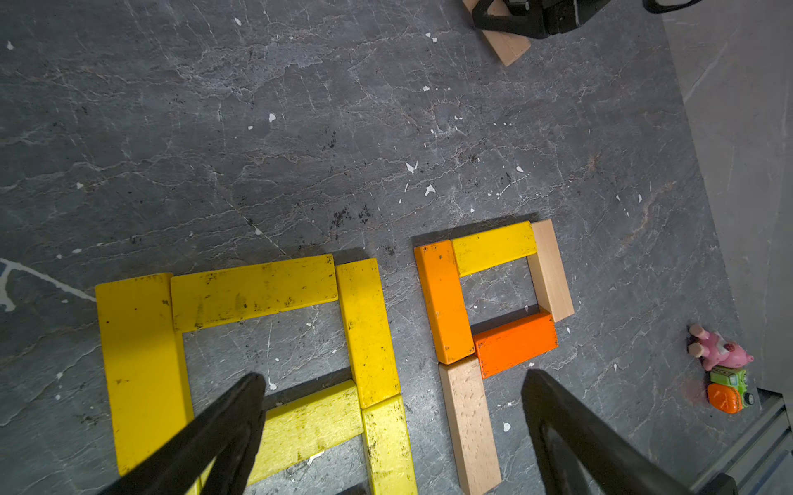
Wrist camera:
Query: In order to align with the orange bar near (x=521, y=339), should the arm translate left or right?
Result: right
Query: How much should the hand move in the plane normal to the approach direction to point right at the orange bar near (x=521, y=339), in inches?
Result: 4.3 inches right, 3.7 inches down
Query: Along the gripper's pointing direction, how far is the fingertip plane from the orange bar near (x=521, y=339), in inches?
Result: 4.5 inches
